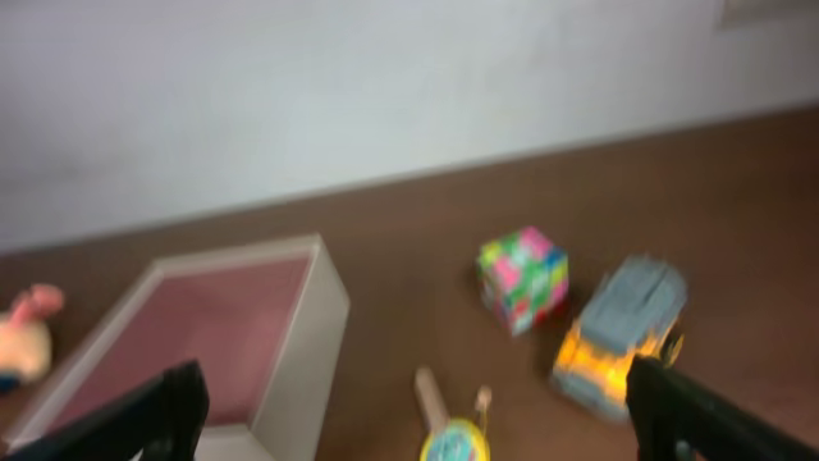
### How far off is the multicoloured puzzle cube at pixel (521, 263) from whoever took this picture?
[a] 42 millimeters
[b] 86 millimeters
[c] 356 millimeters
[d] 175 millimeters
[c]

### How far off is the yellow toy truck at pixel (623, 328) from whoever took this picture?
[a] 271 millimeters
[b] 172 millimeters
[a]

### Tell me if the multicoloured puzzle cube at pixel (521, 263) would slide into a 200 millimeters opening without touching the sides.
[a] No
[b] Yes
[b]

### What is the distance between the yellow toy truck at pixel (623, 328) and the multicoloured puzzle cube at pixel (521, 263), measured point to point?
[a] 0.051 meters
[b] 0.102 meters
[b]

